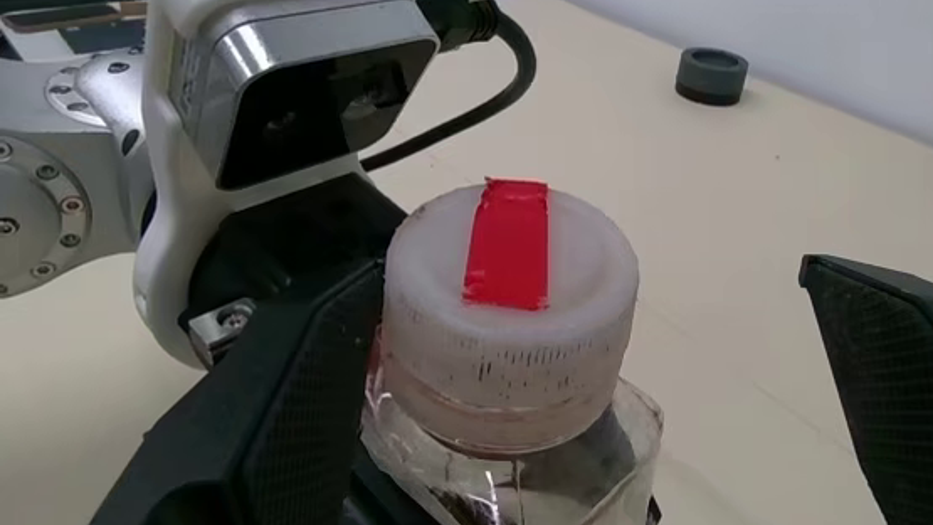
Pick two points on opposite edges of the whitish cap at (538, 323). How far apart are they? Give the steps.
Real size ≈ 3.8 cm
Edges: (385, 312), (628, 330)
Size in the image = sqrt((628 - 385)^2 + (330 - 312)^2) = 244 px
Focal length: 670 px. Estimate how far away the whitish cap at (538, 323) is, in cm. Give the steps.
Depth = focal length * real size / size in the image = 670 * 3.8 / 244 = 10.4 cm
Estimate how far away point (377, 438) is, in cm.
11.5
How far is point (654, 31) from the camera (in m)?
0.838
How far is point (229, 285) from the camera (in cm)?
15.7
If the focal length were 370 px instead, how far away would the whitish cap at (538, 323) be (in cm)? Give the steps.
Depth = focal length * real size / size in the image = 370 * 3.8 / 244 = 5.8 cm
